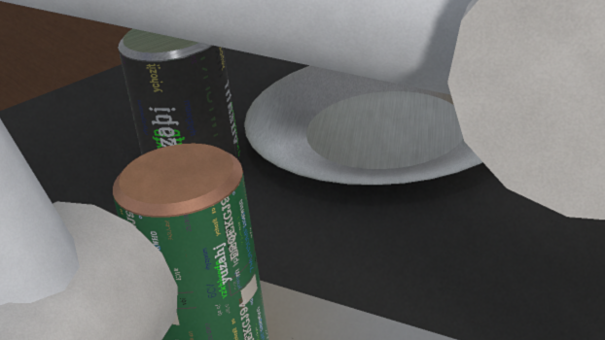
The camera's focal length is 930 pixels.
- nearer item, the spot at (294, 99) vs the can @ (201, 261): the can @ (201, 261)
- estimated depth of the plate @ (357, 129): 733 mm
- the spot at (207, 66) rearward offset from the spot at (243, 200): 181 mm
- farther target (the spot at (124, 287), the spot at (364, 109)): the spot at (364, 109)
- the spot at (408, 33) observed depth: 262 mm
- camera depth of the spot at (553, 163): 260 mm
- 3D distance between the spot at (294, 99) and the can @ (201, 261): 332 mm
